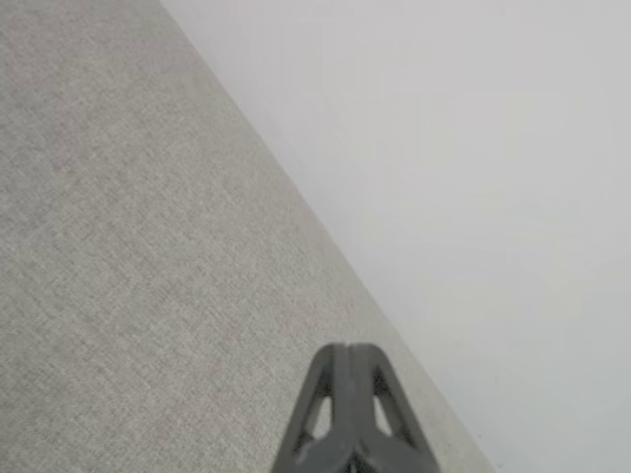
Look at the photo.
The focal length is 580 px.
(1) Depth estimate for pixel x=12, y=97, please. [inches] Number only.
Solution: 9.7
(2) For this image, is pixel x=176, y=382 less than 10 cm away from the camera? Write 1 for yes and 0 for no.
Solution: 0
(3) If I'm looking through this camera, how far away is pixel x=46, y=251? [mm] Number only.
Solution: 221
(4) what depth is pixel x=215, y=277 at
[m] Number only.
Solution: 0.296
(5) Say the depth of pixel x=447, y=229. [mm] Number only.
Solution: 663
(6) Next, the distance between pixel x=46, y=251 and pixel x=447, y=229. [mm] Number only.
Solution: 508
